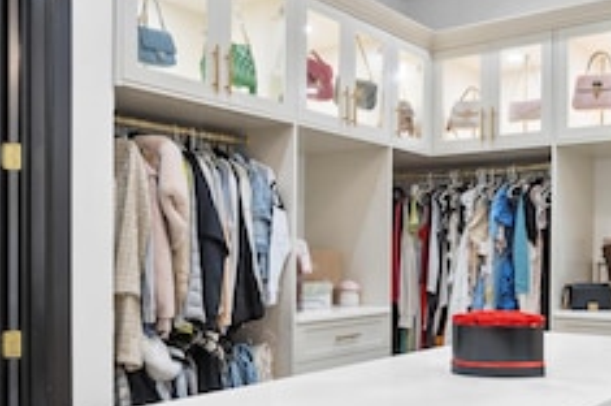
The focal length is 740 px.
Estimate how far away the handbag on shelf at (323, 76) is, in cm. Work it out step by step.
Opposite edges: (316, 51), (319, 103)
Actual span: about 24.4 cm
Apparent span = sqrt((319 - 316)^2 + (103 - 51)^2) = 52 px
Depth = focal length * actual span / apparent span = 740 * 24.4 / 52 = 347.2 cm
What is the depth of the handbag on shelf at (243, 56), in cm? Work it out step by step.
Opposite edges: (243, 26), (242, 92)
Actual span: about 27.4 cm
Apparent span = sqrt((243 - 242)^2 + (92 - 26)^2) = 66 px
Depth = focal length * actual span / apparent span = 740 * 27.4 / 66 = 307.2 cm
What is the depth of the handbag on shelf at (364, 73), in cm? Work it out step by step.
Opposite edges: (363, 35), (361, 113)
Actual span: about 39.4 cm
Apparent span = sqrt((363 - 361)^2 + (113 - 35)^2) = 78 px
Depth = focal length * actual span / apparent span = 740 * 39.4 / 78 = 373.8 cm
